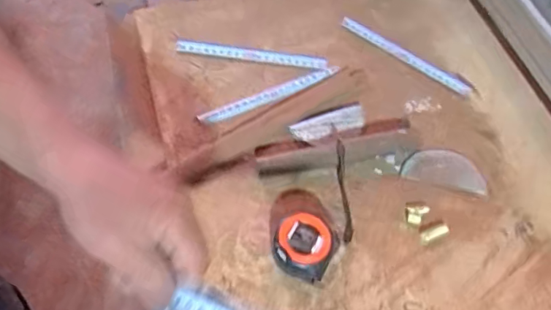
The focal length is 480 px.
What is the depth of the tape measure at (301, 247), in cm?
47.1
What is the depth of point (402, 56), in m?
0.647
